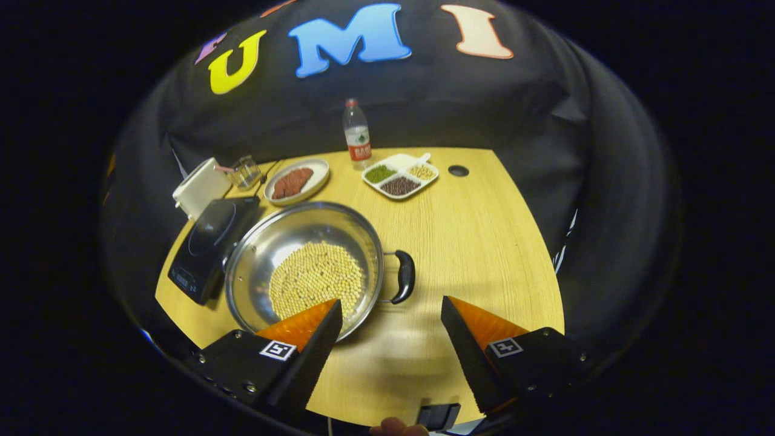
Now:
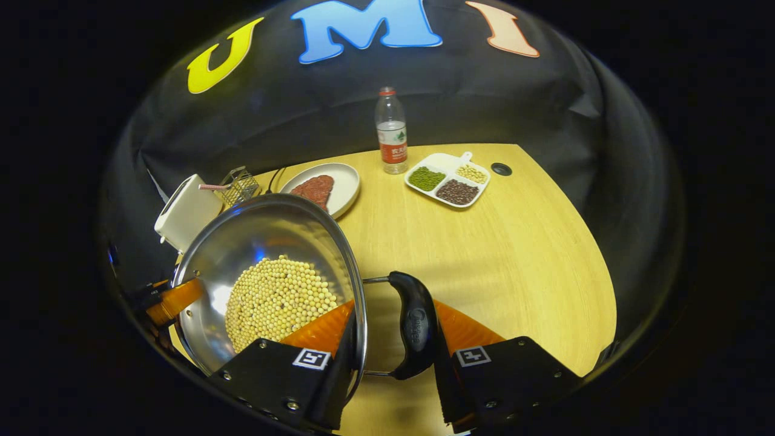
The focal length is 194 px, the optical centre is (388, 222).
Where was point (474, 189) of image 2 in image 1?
[417, 184]
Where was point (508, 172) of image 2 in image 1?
[465, 174]
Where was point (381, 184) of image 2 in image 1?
[345, 177]
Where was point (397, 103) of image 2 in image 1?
[359, 111]
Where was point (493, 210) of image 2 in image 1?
[429, 204]
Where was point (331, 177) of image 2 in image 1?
[311, 170]
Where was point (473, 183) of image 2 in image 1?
[418, 180]
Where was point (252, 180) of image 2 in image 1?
[256, 168]
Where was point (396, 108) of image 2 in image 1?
[359, 115]
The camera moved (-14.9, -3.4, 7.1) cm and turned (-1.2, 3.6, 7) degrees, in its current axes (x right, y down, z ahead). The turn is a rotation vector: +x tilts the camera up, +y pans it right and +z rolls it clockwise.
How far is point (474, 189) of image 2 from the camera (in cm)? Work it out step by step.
Same point in image 1: (417, 184)
Lens distortion: too large to triangulate
Estimated depth ≈ 36.0 cm
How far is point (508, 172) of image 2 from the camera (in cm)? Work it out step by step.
Same point in image 1: (465, 174)
Lens distortion: too large to triangulate
Estimated depth ≈ 40.2 cm
